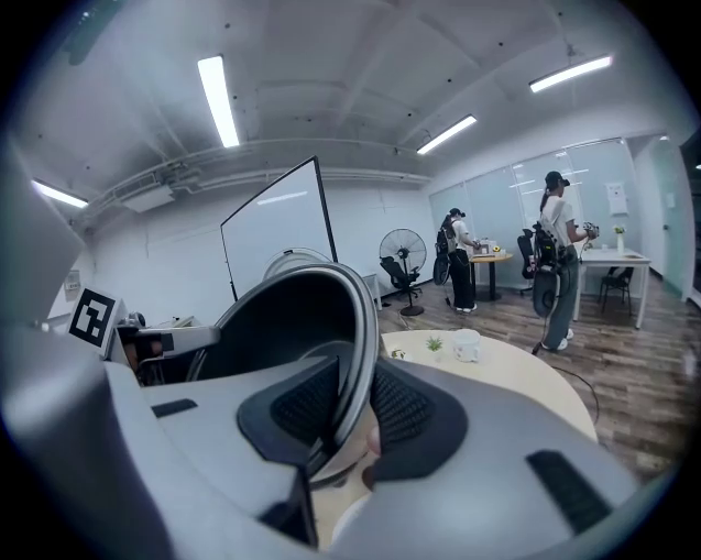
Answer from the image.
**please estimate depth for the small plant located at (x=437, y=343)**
Roughly 54.4 centimeters from the viewpoint.

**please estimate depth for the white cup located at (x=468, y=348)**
Roughly 46.2 centimeters from the viewpoint.

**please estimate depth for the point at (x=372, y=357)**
Roughly 10.1 centimeters from the viewpoint.

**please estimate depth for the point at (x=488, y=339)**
Roughly 54.3 centimeters from the viewpoint.

